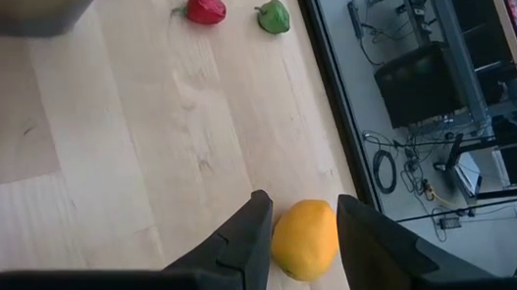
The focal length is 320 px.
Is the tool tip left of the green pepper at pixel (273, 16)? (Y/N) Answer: N
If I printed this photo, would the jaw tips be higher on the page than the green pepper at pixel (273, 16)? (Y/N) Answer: N
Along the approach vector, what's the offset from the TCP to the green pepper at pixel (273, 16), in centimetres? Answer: 27.2 centimetres
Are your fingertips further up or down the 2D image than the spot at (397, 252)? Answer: up
